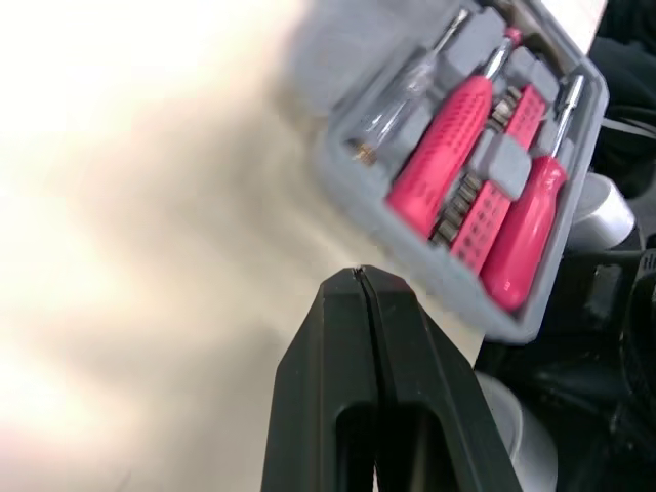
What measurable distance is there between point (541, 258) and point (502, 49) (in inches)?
4.18

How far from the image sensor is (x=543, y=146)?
19.5cm

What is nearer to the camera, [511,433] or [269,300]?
[269,300]

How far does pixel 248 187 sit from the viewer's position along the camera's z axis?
13.8 centimetres

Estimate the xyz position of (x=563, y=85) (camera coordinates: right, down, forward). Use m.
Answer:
(0.130, -0.088, 0.220)

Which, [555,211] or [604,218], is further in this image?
[604,218]

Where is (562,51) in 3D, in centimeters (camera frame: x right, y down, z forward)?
(12.8, -10.6, 21.7)

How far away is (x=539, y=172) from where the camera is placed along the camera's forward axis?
7.38 inches

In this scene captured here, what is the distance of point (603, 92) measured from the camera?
22.4 centimetres

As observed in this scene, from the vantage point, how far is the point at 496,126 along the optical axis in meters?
0.186

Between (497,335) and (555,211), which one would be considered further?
(555,211)

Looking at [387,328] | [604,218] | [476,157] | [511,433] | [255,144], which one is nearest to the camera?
[387,328]

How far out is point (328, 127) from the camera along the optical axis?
14.2 cm

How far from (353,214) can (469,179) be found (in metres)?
0.057

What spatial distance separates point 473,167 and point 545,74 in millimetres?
87

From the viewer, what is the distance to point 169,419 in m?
0.110

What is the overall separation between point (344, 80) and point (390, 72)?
23 millimetres

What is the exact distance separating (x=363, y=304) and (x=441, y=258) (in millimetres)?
84

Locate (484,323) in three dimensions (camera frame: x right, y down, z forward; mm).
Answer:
(61, 30, 157)

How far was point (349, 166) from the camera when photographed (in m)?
0.142

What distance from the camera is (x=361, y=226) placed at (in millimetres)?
153

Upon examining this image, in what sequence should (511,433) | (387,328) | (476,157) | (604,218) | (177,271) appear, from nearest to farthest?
(387,328), (177,271), (476,157), (511,433), (604,218)

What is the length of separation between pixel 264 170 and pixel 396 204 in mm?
48
